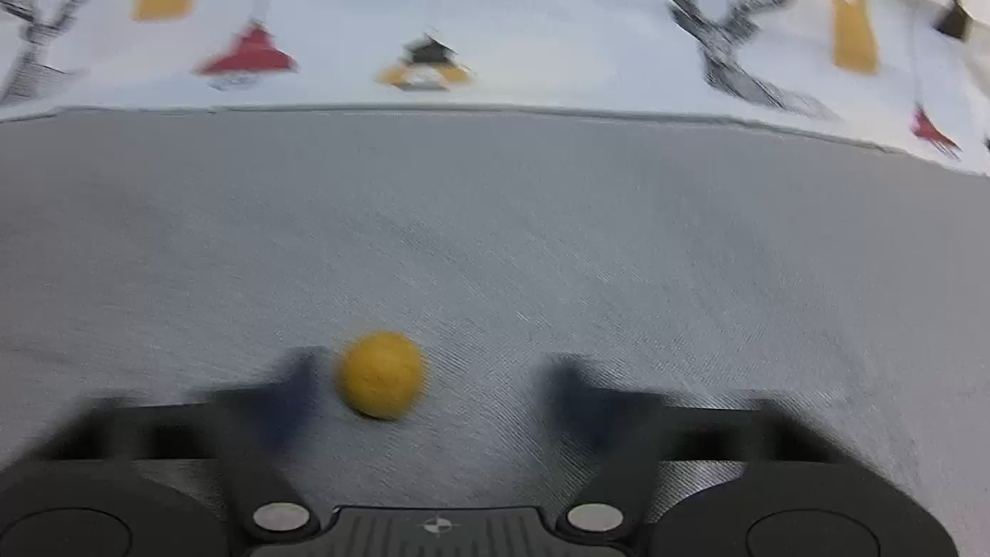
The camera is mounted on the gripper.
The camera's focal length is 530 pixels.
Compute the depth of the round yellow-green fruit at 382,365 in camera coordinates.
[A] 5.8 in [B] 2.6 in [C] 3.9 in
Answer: A
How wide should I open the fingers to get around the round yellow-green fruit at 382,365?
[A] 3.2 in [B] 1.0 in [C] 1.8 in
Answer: B
